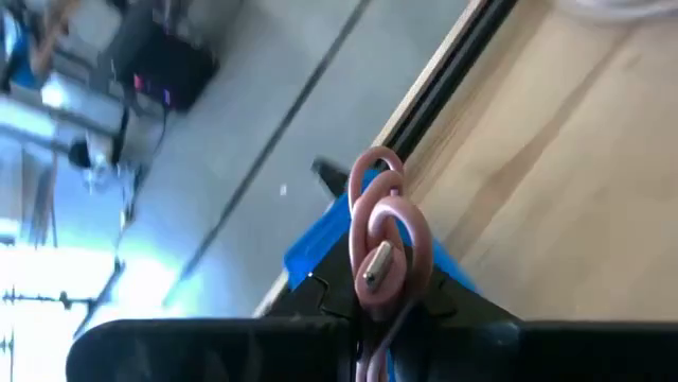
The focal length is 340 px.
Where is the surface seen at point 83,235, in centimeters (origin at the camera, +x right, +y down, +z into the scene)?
(-231.3, 36.7, 303.9)

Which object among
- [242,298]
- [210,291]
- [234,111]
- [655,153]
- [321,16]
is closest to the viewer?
[655,153]

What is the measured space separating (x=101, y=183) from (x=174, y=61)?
4.693 ft

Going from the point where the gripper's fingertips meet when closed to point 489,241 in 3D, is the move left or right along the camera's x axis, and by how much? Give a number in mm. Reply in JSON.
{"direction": "right", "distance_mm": 108}

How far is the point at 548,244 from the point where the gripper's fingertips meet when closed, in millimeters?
196

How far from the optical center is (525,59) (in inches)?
11.77

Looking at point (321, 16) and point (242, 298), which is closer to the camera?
point (242, 298)

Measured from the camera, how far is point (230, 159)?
2.162m

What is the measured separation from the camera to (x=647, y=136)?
0.753ft

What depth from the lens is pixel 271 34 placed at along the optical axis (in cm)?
236.7

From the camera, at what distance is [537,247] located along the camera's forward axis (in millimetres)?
250

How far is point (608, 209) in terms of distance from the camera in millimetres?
231

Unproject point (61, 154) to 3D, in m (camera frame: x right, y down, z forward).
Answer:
(-2.353, -0.333, 2.855)

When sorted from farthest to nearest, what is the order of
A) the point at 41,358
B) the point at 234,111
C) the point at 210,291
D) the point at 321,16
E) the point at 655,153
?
the point at 41,358 → the point at 234,111 → the point at 321,16 → the point at 210,291 → the point at 655,153

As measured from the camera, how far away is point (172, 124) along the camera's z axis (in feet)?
9.504

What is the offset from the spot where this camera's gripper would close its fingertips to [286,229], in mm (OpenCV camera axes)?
(-272, 152, 1537)

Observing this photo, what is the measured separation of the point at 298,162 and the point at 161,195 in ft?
4.661

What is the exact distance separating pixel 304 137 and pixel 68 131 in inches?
88.17

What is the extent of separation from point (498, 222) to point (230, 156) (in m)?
2.094

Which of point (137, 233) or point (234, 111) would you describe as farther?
point (137, 233)

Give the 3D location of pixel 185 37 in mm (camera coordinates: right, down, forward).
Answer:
(-1153, -1158, 2523)

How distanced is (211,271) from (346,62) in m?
1.352

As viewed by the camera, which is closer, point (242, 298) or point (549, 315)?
point (549, 315)

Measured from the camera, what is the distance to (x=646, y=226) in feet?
0.708

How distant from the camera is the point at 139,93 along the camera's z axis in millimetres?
2558

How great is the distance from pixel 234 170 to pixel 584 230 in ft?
6.674

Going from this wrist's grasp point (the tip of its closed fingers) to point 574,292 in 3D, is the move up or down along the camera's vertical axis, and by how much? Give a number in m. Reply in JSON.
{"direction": "down", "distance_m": 0.047}
